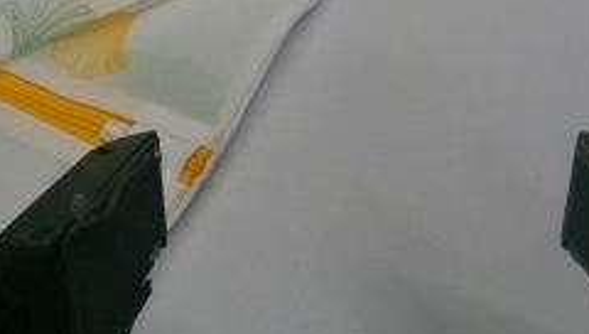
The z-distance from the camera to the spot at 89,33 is 197 millimeters.
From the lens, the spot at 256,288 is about 143 millimeters away.
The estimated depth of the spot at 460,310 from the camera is 134 millimeters.
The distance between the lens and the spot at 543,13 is 180 millimeters.
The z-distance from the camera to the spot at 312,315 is 137 millimeters.
